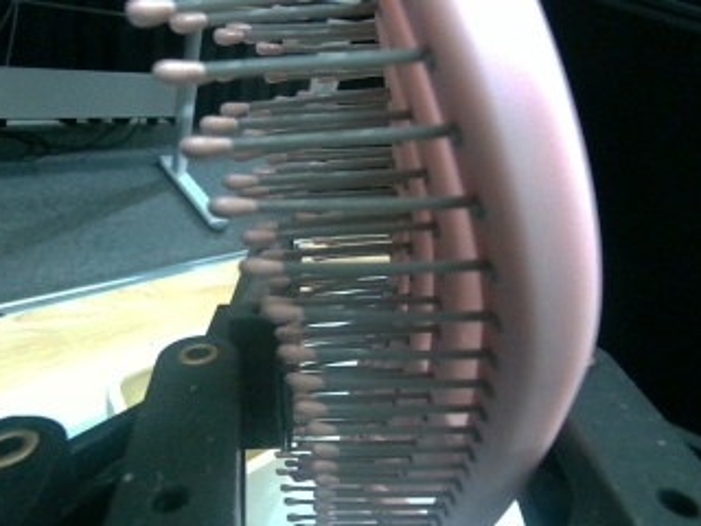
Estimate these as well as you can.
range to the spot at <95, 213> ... 1.470 m
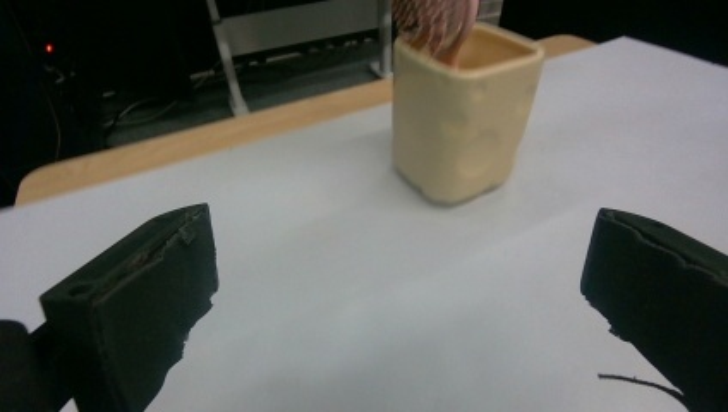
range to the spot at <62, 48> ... 1.410 m
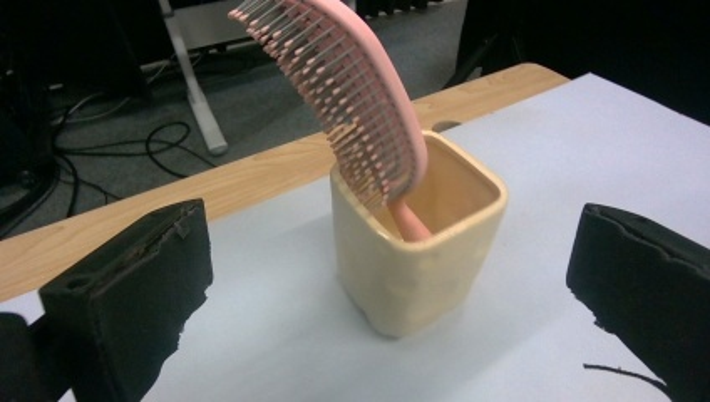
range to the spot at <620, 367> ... 0.241 m
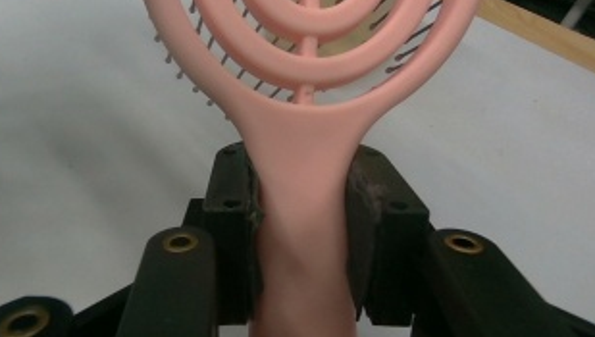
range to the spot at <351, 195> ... 0.087 m
